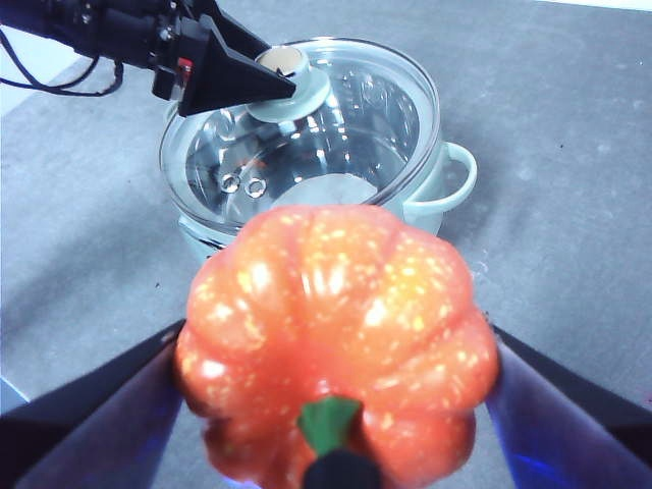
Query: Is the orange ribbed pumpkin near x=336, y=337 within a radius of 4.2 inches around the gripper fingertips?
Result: yes
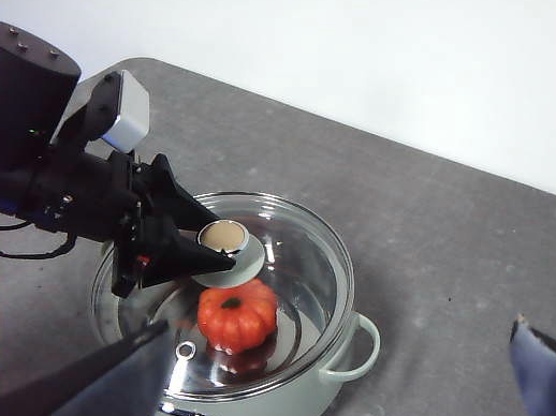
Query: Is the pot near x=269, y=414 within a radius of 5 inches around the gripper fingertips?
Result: no
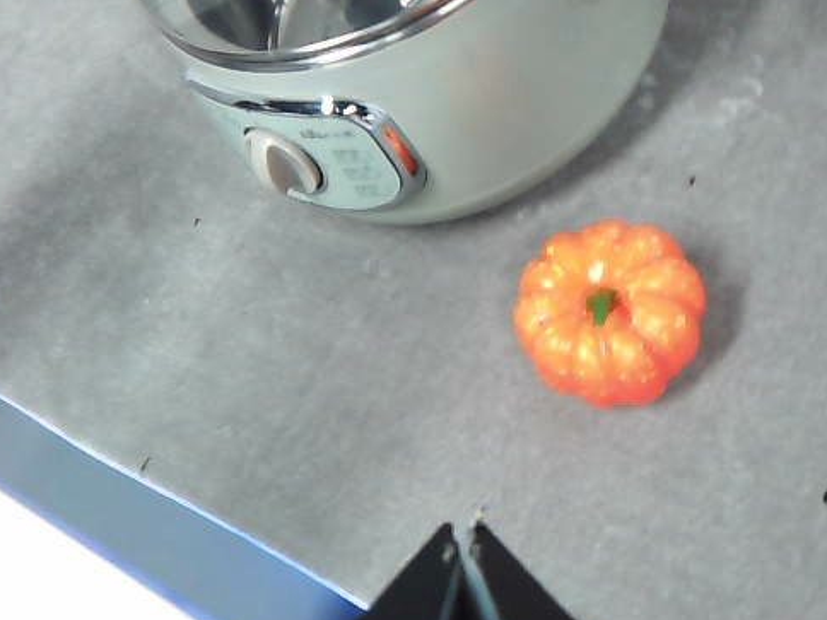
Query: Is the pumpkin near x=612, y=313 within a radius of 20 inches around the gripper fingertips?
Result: yes
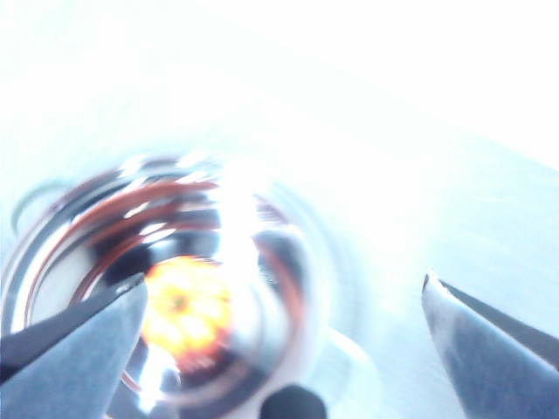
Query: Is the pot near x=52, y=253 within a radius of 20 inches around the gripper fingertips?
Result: yes
